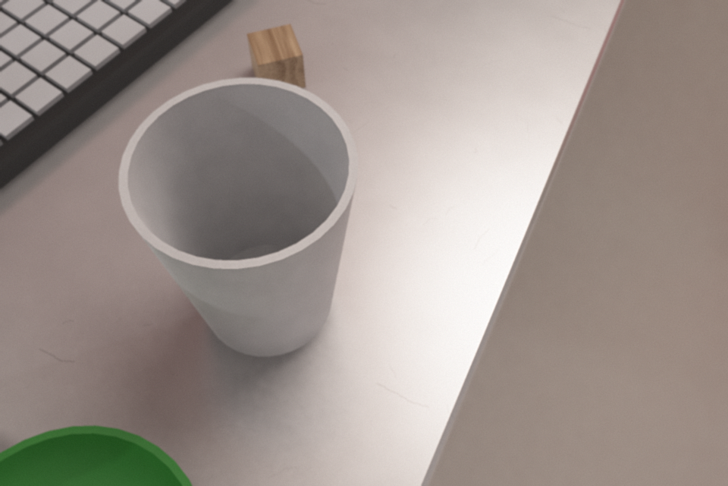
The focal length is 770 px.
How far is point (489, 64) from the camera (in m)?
0.41
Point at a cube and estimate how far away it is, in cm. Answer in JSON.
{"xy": [277, 55], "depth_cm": 38.6}
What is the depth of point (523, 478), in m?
1.23
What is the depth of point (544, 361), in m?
1.33
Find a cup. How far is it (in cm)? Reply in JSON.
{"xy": [245, 204], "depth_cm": 32.8}
